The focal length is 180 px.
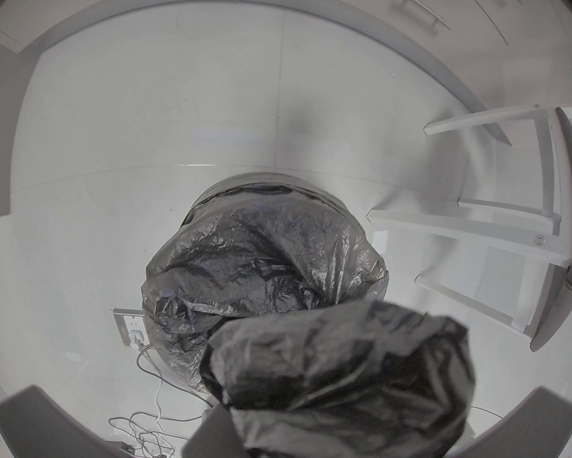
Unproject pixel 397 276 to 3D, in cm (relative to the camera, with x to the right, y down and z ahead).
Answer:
(35.7, 14.7, 52.1)

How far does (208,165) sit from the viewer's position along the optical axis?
0.335 meters

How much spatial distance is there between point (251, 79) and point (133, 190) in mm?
329

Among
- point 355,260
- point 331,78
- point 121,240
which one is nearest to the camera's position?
point 355,260

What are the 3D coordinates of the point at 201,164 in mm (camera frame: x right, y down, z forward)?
(-164, -128, 331)

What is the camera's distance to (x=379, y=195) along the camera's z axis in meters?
0.451

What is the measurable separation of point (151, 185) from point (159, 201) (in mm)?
37

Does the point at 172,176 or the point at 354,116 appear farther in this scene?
the point at 354,116

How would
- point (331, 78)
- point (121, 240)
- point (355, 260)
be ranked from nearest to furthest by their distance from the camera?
point (355, 260)
point (121, 240)
point (331, 78)

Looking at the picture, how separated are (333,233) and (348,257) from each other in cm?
2.6

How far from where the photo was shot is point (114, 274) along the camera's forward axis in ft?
0.990

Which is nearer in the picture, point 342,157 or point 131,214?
point 131,214

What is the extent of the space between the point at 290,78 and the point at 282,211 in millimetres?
384

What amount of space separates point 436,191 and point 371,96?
0.379m

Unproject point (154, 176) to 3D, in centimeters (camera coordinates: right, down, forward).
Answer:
(-25.6, -10.6, 30.8)

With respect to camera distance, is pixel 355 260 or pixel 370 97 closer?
pixel 355 260

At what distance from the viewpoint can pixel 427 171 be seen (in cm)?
49.4

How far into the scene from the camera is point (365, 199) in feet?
1.449

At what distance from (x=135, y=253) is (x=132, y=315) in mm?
153

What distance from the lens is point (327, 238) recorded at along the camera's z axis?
0.146 meters

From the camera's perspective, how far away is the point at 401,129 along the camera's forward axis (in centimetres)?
44.3

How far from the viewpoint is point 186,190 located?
0.330 metres

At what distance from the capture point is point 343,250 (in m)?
0.151
